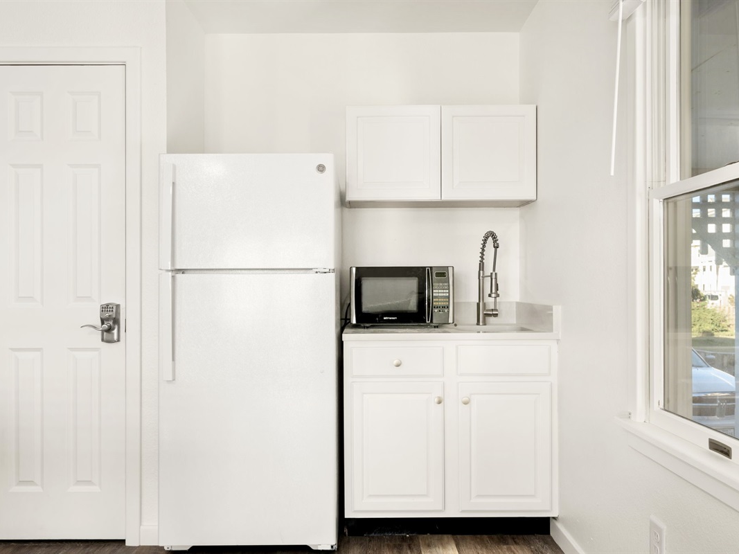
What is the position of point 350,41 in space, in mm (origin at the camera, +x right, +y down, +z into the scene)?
(-108, -1308, 2685)

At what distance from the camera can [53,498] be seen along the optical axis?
2.15 m

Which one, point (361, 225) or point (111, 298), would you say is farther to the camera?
point (361, 225)

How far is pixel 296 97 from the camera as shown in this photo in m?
2.69

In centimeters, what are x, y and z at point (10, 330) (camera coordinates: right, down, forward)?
(-160, 24, 216)

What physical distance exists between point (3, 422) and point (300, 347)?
1.41m

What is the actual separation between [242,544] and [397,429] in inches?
30.7

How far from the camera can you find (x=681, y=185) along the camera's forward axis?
4.32 feet

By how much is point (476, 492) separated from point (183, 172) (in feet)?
6.03

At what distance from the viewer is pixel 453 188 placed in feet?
7.80

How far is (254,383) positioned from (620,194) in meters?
1.51

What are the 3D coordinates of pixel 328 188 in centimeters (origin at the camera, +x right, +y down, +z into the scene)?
(-17, -36, 197)

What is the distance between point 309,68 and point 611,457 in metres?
2.36

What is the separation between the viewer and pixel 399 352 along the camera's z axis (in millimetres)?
2124

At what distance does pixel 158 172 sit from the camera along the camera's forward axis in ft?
6.99

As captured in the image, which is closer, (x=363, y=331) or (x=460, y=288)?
(x=363, y=331)

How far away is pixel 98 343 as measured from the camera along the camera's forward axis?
2158mm

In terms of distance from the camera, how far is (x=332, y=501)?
6.48 ft

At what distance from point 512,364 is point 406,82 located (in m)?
1.62

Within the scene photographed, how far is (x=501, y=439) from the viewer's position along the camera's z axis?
212cm

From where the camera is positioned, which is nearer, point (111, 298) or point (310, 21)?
point (111, 298)
